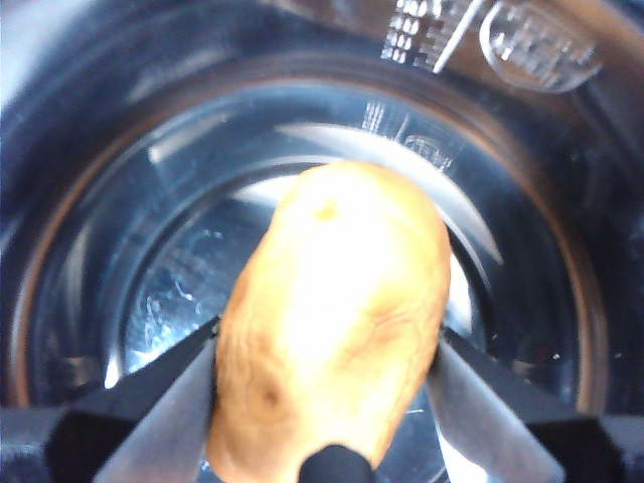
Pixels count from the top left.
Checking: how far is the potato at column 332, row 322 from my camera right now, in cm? 9.4 cm.
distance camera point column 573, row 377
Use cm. 13.8 cm.
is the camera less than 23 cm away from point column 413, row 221 Yes.
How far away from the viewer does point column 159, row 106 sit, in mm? 133 mm.
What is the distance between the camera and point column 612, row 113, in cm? 9.9 cm.
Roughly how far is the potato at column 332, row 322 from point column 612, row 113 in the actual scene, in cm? 7.6 cm.
